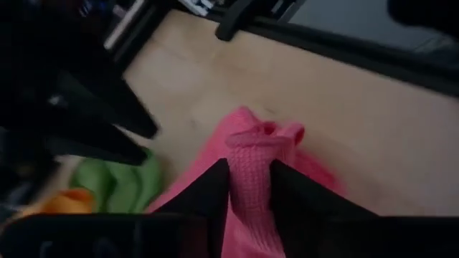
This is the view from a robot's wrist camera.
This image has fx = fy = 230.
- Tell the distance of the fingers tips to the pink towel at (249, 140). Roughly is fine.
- approx. 2 cm
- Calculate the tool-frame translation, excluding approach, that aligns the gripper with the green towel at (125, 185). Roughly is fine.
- 11 cm to the left, then 7 cm down
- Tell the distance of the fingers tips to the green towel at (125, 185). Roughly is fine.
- approx. 16 cm
